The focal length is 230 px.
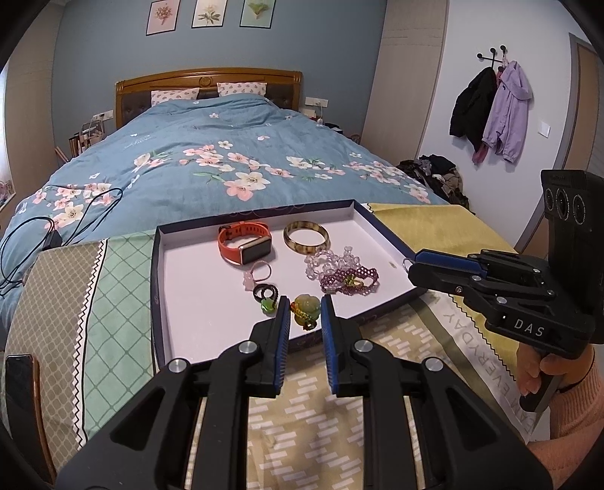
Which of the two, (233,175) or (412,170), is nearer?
(233,175)

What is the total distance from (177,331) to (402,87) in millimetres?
2519

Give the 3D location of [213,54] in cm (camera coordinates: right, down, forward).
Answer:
(-82.9, -173.1, 146.9)

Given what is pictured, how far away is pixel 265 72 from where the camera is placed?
1.712 metres

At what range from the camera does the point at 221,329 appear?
193mm

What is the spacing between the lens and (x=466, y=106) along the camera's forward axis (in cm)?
113.8

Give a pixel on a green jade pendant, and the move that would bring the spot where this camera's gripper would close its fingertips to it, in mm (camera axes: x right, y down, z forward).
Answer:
[307,309], offset (2, 1, -9)

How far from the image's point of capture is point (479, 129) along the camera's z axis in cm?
109.8

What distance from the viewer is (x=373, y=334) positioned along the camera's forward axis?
214mm

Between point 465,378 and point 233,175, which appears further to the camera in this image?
point 233,175

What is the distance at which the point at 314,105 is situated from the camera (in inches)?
84.52

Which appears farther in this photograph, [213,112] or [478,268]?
[213,112]

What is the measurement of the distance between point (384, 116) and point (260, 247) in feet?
8.083

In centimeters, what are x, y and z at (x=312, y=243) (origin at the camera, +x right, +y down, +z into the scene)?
(1.1, 0.0, 31.3)

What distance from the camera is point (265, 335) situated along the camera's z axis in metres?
0.091

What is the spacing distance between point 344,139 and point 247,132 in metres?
0.547

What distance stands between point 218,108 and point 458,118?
1808mm

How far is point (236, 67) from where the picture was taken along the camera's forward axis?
1634mm
